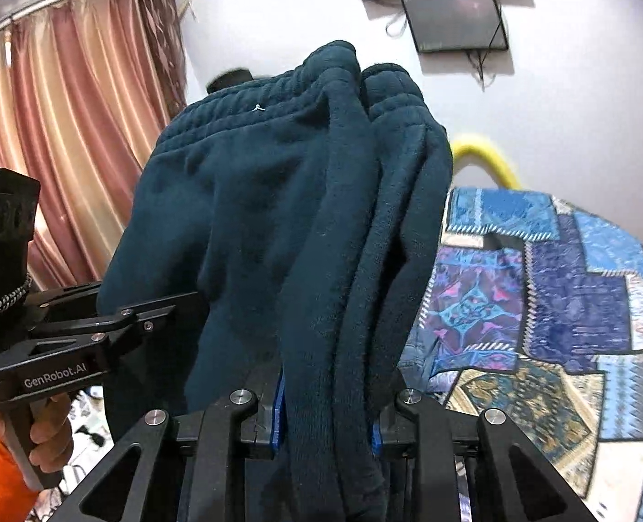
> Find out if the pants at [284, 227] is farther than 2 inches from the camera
yes
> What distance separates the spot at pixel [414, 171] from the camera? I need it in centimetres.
about 7.7 centimetres
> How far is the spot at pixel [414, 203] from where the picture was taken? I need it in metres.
about 0.075 metres
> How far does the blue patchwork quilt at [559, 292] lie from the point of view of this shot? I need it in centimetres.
about 33.7 centimetres
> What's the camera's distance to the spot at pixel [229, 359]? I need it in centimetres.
about 11.7 centimetres
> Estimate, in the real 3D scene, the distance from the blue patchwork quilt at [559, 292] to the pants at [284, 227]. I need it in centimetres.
about 46.4 centimetres
